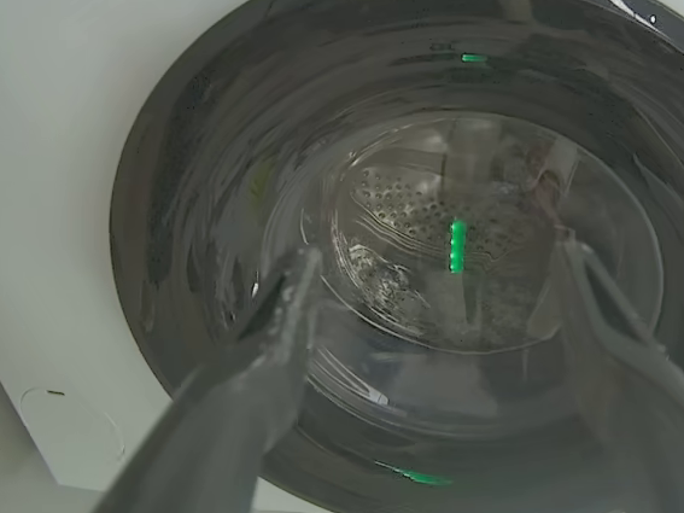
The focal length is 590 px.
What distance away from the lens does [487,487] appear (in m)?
0.540

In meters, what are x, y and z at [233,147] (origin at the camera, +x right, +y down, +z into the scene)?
(-0.073, -0.075, 0.415)

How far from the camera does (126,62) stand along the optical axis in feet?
1.396

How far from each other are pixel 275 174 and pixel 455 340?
236 mm

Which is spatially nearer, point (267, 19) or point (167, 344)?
point (267, 19)

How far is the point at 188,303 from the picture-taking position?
0.493m

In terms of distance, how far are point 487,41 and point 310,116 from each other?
127mm

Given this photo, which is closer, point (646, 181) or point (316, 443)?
point (646, 181)

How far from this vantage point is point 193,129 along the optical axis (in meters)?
0.407

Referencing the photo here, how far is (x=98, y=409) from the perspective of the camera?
659 mm

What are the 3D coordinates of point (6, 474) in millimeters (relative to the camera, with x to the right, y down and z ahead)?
(-366, 239, 721)

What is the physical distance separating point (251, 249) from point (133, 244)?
84mm

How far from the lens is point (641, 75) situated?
0.319m

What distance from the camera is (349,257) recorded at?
52.1cm

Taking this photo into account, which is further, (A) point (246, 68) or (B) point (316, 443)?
(B) point (316, 443)

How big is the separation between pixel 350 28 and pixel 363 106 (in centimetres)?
5.7

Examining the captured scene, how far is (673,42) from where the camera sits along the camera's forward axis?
0.303m

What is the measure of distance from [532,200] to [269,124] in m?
0.206

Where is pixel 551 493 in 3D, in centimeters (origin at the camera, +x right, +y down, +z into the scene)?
(18.7, 21.4, 51.7)

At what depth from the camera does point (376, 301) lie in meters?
0.545

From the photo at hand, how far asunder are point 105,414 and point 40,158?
29.0cm
